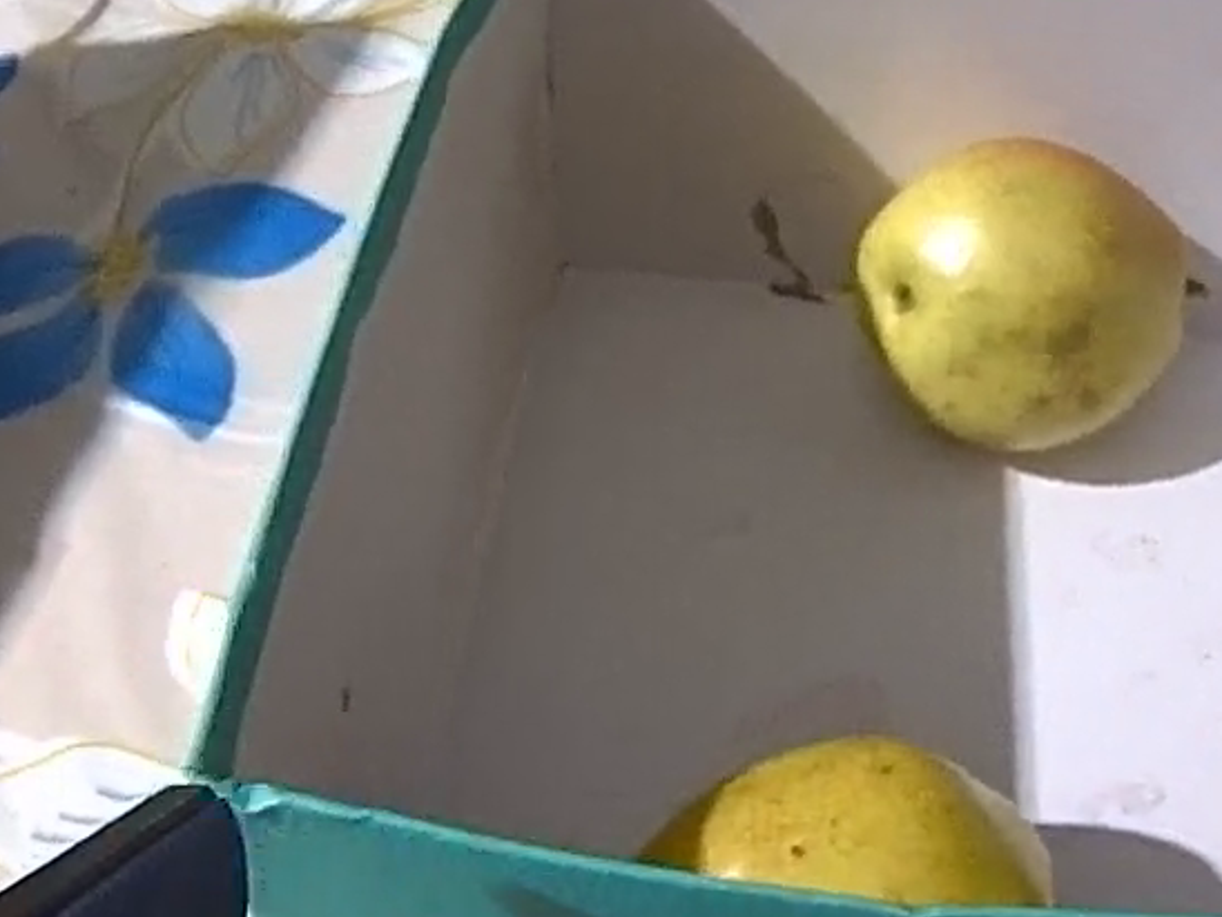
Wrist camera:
Should someone behind the camera, looking the same way, grab the yellow pear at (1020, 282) with their right or left hand to avoid reaching across their body?
right
Would a gripper starting at the left edge of the image have more or less risk of hitting the yellow pear than one at the right edge?
less
